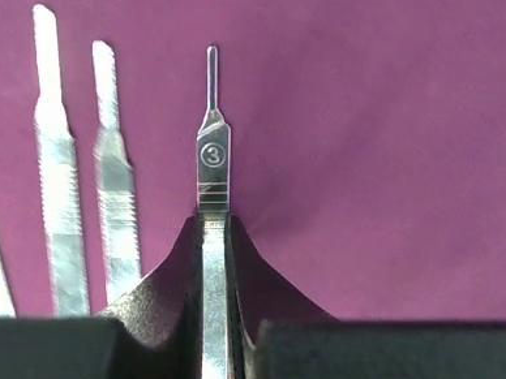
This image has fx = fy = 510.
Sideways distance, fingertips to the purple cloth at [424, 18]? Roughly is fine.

2 inches right

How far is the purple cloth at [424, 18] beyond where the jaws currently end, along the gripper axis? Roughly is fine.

1 inch

